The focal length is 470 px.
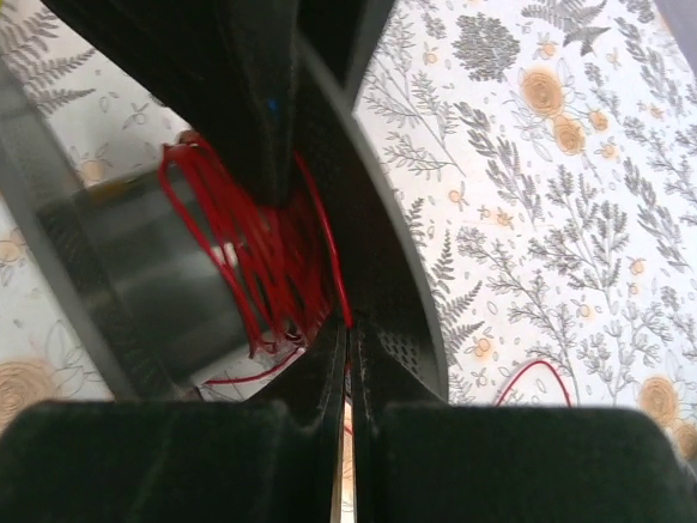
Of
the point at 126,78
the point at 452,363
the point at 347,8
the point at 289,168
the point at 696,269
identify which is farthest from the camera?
the point at 696,269

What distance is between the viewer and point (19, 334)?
0.244 meters

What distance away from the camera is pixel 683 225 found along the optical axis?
0.402m

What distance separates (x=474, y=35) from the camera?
0.366 metres

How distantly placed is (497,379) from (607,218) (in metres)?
0.167

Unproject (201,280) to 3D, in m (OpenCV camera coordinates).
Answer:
(-0.047, 0.006, 0.151)

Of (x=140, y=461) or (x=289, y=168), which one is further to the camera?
(x=289, y=168)

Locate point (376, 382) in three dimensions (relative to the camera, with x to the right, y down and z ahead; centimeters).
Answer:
(0.5, 2.3, 8.8)

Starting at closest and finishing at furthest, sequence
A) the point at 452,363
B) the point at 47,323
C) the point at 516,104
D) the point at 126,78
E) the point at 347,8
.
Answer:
the point at 347,8 → the point at 47,323 → the point at 126,78 → the point at 452,363 → the point at 516,104

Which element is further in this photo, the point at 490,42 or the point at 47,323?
the point at 490,42

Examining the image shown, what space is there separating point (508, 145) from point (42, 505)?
37.3 centimetres

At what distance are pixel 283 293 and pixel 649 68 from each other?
0.438m

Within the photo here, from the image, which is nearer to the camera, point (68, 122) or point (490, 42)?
point (68, 122)

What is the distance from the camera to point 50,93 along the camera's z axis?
0.877 feet

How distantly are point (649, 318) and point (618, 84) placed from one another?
204 mm

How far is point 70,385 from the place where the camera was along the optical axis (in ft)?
0.812

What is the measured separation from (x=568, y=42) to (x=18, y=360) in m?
0.456

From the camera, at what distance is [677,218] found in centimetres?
40.1

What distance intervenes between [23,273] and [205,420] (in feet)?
0.886

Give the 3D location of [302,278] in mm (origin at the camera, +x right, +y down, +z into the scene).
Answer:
(-15, 6, 156)

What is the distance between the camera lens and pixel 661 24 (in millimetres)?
436

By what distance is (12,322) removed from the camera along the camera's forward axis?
0.244m

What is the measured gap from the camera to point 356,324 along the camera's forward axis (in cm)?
12.9
